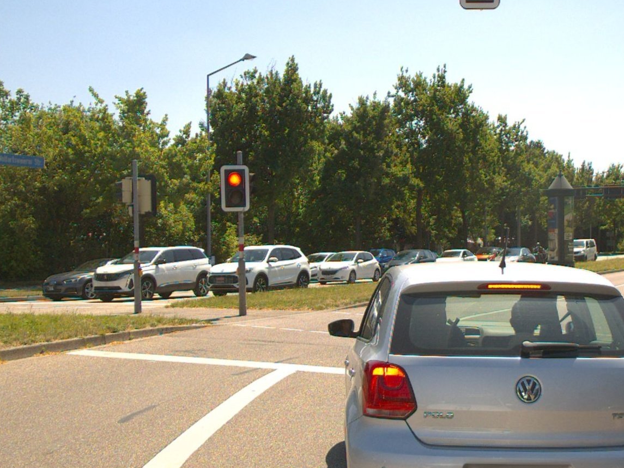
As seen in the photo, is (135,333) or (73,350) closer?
(73,350)

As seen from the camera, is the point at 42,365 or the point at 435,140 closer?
the point at 42,365

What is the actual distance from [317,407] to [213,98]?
4016 centimetres

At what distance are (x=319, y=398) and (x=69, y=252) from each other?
34841mm

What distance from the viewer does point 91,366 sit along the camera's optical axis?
11.7 m

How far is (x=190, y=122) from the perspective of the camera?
4041 centimetres

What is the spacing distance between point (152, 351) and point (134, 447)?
256 inches

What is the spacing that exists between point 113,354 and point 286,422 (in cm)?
567

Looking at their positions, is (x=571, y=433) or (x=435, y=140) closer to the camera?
(x=571, y=433)

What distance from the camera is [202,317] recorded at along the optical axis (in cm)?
1926

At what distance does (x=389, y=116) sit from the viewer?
67196 mm

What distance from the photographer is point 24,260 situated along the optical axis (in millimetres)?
39114

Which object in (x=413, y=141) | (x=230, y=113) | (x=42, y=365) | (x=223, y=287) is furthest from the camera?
(x=413, y=141)

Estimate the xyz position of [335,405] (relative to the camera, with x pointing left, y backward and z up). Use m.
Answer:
(-0.24, -8.85, -1.64)

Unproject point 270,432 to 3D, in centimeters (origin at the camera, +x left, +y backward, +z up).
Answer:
(35, -738, -159)

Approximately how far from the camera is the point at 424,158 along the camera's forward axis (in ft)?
197

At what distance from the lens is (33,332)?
13.7m

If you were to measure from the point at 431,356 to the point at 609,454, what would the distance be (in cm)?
89

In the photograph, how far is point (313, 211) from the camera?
5560 centimetres

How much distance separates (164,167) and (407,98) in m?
27.0

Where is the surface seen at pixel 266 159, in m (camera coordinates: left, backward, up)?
(2.35, -45.44, 3.66)

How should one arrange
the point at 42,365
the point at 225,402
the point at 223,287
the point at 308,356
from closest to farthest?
the point at 225,402, the point at 42,365, the point at 308,356, the point at 223,287

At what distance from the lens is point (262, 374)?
10.9m
